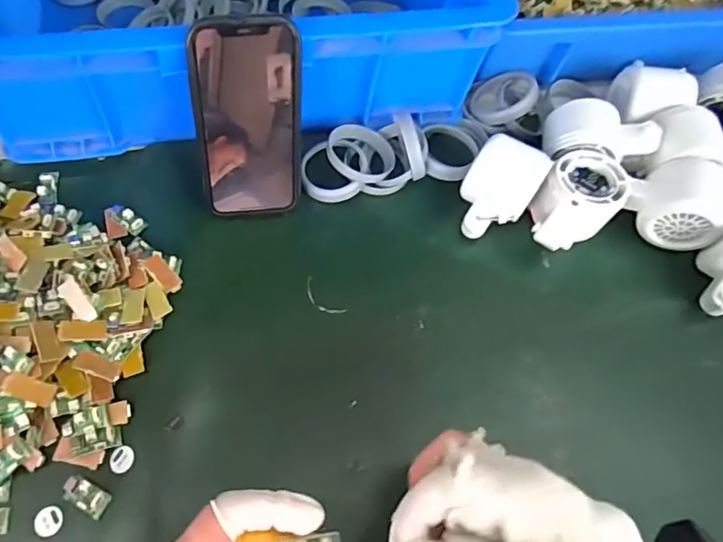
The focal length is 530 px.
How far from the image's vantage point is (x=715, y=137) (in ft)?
1.56

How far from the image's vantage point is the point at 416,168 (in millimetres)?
442

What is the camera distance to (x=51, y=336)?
1.119 ft

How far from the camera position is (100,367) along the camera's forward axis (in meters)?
0.35

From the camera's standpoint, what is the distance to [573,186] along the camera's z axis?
0.43 m

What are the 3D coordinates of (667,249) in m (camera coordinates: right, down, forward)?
(0.243, -0.017, 0.470)

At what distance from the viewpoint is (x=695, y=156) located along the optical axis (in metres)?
0.46

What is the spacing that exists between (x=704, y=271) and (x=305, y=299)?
314mm

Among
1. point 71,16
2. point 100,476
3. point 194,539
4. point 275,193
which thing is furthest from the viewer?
point 71,16

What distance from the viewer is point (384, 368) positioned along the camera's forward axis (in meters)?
0.41

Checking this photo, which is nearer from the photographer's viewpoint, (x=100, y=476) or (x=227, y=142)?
(x=100, y=476)

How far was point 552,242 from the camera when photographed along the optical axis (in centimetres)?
43.4

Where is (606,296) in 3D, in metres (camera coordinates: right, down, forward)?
(0.192, 0.021, 0.457)

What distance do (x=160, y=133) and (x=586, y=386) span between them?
1.334 ft

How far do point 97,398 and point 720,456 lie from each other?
436mm

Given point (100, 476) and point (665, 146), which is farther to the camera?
point (665, 146)

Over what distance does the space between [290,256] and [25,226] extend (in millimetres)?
210

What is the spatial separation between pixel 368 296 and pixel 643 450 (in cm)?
22.4

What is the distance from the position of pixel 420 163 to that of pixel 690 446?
28.3 centimetres

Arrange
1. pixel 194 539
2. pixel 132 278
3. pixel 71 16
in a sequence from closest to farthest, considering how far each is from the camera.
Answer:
1. pixel 194 539
2. pixel 132 278
3. pixel 71 16

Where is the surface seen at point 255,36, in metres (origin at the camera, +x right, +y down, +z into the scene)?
(-0.073, -0.159, 0.353)

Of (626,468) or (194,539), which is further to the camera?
(626,468)

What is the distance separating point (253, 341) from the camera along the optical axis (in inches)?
15.18
